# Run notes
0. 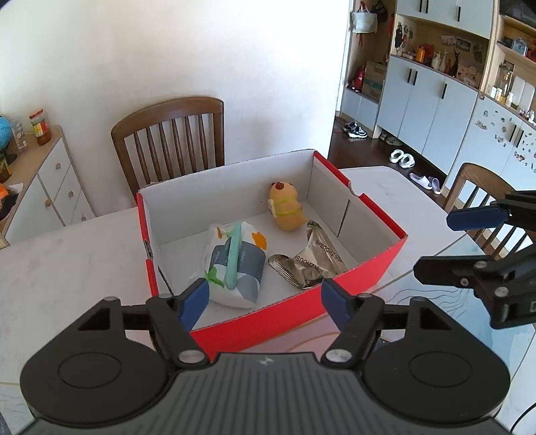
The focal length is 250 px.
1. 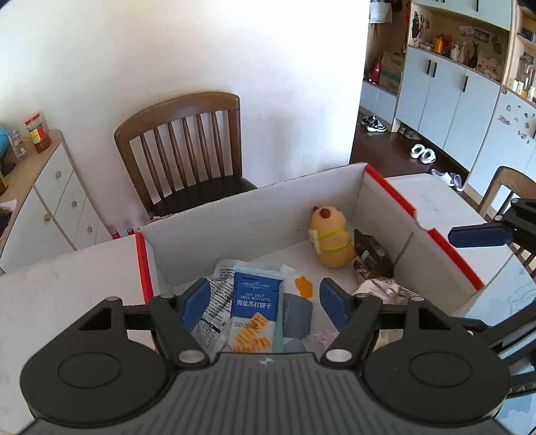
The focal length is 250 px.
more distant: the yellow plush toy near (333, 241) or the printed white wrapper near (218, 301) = The yellow plush toy.
